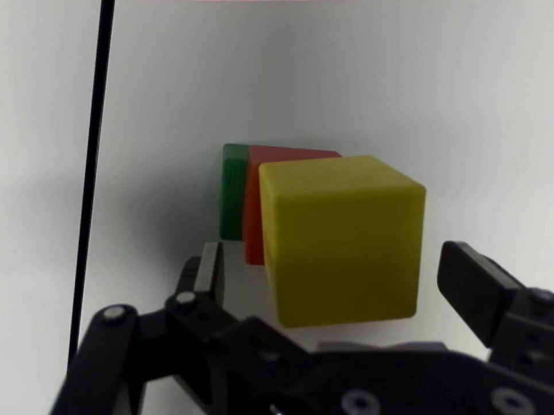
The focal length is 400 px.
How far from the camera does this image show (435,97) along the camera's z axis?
0.268m

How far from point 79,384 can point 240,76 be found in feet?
0.682

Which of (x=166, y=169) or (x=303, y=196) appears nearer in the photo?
(x=303, y=196)

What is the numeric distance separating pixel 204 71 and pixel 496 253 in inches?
10.02

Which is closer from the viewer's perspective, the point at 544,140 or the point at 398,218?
the point at 398,218

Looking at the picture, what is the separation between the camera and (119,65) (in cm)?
23.9

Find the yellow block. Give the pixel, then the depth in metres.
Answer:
[347, 248], 0.142 metres

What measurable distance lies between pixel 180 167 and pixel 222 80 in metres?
0.063

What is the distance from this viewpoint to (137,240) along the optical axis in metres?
0.278

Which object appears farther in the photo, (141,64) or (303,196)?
(141,64)

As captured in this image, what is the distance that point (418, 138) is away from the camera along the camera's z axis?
10.88 inches

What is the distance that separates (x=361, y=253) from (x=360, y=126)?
146mm

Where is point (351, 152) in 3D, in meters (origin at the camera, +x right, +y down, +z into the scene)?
(0.050, -0.038, 0.275)

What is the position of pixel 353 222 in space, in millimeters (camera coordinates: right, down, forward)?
(26, 5, 140)

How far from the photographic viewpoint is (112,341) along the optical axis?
0.095 m

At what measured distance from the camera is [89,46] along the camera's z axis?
23.4 cm

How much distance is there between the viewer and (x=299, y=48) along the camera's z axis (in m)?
0.248

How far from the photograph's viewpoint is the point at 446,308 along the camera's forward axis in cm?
32.7
